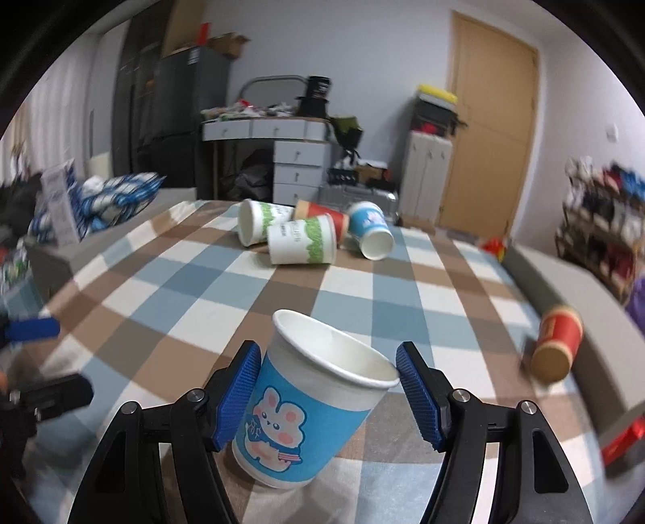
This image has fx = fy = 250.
1. Along the viewing direction, how far away is the point at (400,80)? Reply in plain English.
It's roughly 1406 millimetres from the lens.
2. Would you say the point at (269,452) sits under 40 millimetres away from the camera? (yes/no)
no
3. Which lies at the greater depth: the point at (217,103) or the point at (456,327)? Reply in plain English.
That would be the point at (217,103).
4. Is the point at (427,236) more distant from the camera than 200 millimetres? (yes/no)
yes
5. Camera-wise, the point at (278,378) or the point at (404,310), which is closer? Reply in plain English.
Pretty sure it's the point at (278,378).
